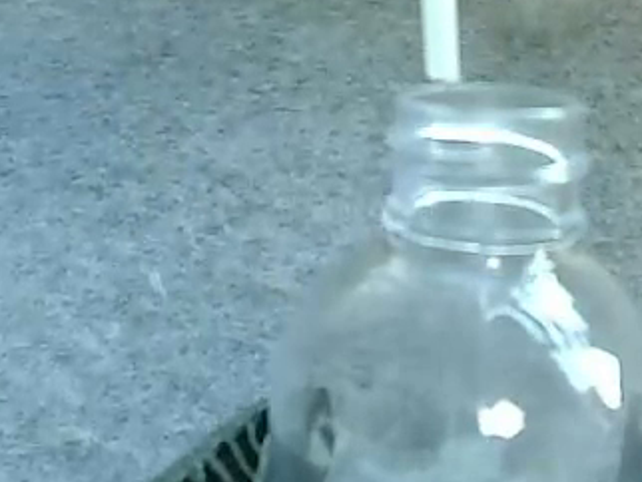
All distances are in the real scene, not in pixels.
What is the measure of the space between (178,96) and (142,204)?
6.7 centimetres

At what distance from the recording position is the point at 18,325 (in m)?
0.27

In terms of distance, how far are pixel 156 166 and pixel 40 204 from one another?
4.0 cm

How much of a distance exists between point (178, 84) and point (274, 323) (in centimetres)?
13.9

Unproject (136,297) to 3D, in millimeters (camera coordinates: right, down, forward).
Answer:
(-55, 17, 277)

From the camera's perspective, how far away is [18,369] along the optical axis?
10.18 inches

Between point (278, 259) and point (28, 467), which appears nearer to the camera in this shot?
point (28, 467)

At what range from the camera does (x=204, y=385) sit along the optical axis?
0.25 metres

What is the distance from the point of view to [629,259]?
0.925ft

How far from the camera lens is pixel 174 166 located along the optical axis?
1.070ft

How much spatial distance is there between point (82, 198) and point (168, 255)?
4.3 cm

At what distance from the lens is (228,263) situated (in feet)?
0.94

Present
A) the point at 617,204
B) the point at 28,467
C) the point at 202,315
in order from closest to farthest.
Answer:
the point at 28,467, the point at 202,315, the point at 617,204

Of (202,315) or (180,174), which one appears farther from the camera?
(180,174)

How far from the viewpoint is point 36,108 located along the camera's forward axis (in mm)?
356

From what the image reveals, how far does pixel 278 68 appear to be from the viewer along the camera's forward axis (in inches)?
14.78

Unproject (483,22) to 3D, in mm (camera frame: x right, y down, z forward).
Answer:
(73, -99, 399)

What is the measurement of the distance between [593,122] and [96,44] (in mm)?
209

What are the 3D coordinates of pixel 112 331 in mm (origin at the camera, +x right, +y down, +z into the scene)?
(-59, 26, 268)

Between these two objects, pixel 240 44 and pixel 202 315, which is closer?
pixel 202 315

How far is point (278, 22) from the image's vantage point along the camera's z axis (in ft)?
1.33

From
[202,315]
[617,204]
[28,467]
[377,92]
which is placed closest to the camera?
[28,467]

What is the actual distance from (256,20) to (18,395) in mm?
214
